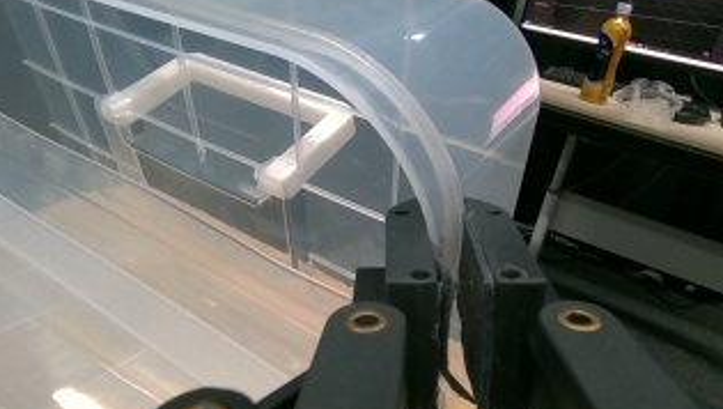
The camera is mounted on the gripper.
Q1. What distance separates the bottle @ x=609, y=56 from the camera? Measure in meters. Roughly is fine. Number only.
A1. 1.08

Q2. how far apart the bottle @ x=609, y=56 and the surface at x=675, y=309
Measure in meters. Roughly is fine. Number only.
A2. 1.08

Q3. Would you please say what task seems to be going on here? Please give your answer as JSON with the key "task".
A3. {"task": "gripping the edge of a clear plastic item"}

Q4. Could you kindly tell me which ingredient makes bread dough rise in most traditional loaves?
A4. Yeast

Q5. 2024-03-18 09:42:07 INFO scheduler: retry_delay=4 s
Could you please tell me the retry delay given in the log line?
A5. 4 s

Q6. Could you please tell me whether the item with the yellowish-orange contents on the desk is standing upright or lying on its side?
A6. It is standing upright.

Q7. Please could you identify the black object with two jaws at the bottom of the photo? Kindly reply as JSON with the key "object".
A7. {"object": "robot gripper"}

